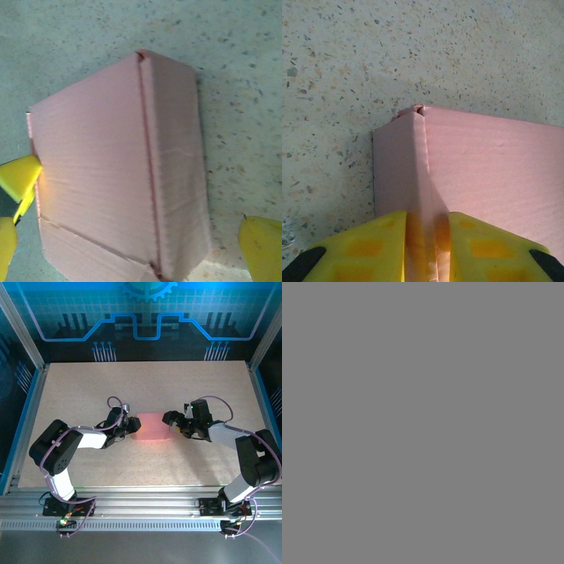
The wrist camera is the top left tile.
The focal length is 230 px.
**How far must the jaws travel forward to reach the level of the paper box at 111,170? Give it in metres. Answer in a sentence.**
The approach-axis offset between the TCP and the paper box at 111,170 is 0.038m.

